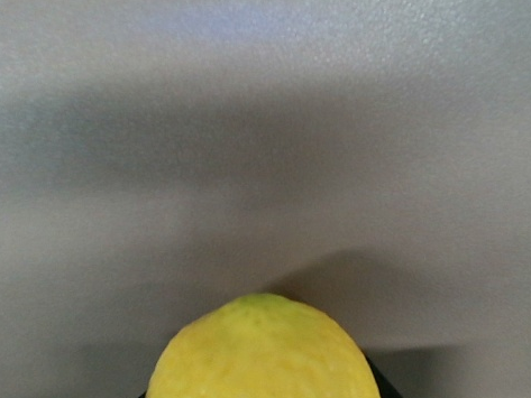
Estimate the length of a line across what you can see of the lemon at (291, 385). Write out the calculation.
Physical size ≈ 5.6 cm
Opposite edges: (149, 385), (376, 385)
Size in pixels = 376 − 149 = 227 px
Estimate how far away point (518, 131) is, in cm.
11.8
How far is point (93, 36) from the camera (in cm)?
11.1
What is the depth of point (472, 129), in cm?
11.8
